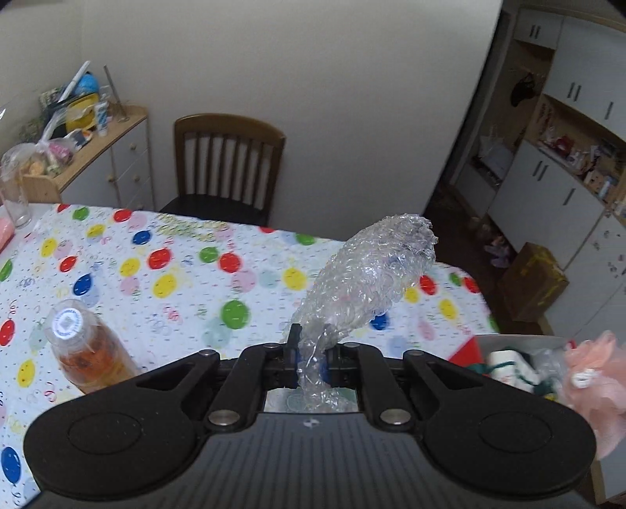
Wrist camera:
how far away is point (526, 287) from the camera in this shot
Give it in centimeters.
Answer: Looks like 150.5 cm.
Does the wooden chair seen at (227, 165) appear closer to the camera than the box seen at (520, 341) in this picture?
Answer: No.
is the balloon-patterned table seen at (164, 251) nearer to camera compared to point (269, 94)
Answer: Yes.
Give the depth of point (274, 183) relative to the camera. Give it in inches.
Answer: It's about 42.5 in away.
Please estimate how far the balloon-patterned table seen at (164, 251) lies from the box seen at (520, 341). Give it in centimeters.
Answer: It comes to 60.3 cm.
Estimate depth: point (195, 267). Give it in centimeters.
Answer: 45.7 cm.
